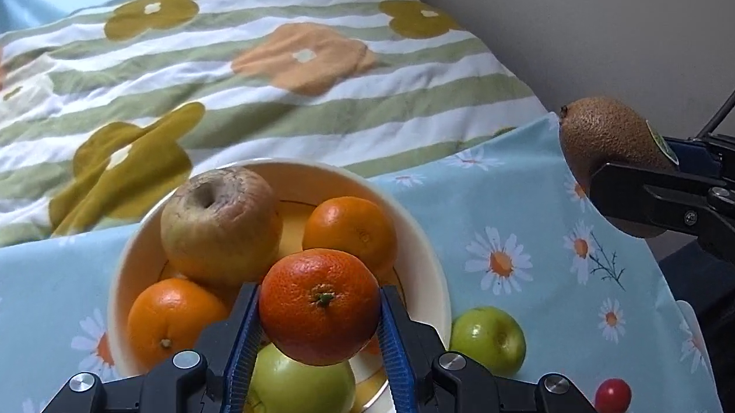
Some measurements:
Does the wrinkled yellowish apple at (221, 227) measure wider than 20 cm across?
No
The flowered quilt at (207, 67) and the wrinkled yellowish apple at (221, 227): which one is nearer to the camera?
The wrinkled yellowish apple
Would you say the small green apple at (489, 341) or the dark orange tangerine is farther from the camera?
The small green apple
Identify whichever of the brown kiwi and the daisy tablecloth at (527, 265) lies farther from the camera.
The daisy tablecloth
